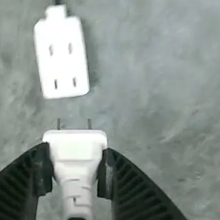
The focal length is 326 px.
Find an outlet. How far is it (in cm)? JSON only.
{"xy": [62, 61], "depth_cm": 20.5}
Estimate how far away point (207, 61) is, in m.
0.236
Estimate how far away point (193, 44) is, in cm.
23.0
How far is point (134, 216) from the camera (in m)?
0.093
